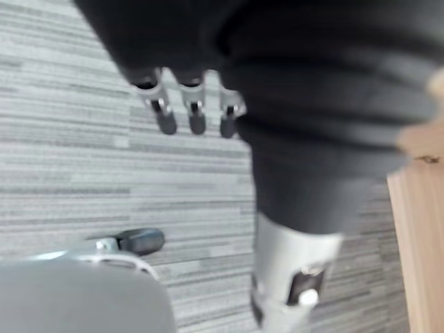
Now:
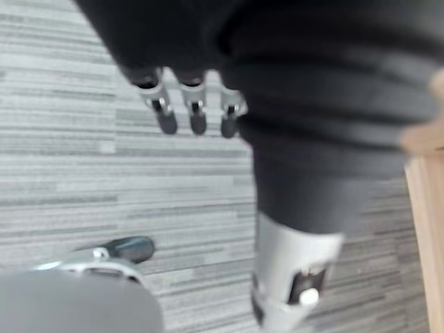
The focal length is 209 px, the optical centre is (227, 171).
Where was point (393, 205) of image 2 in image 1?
[377, 208]
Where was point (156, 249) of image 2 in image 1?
[166, 241]
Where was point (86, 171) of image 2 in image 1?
[100, 163]
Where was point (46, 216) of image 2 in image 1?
[58, 205]
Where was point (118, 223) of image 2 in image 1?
[130, 215]
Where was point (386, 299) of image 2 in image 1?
[371, 294]
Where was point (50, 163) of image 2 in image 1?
[65, 154]
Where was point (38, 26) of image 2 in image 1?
[57, 21]
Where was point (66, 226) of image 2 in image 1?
[78, 216]
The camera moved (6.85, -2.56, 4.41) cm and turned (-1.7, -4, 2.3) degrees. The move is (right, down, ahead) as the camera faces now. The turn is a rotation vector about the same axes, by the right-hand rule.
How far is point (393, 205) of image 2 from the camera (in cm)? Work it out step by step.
Same point in image 1: (377, 208)
Lens distortion: small
Without the rotation = (377, 208) rotated by (1.7, 4, -2.3) degrees = (401, 197)
Disparity in x = 401 − 393 = 8 px, too small to triangulate
Estimated depth ≈ 82.9 cm
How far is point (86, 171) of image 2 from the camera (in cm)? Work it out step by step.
Same point in image 1: (100, 163)
Lens distortion: small
Without the rotation = (100, 163) rotated by (1.7, 4, -2.3) degrees = (119, 162)
Disparity in x = 119 − 86 = 33 px
Pixels from centre = 119 − 227 = -108 px
Depth = (focal length × move right − pixels from centre × move ahead) ÷ disparity = (209 × 6.85 − (-108) × 4.41) ÷ 33 = (1431.65 − (-476.28)) ÷ 33 = 1907.93 ÷ 33 = 57.8 cm
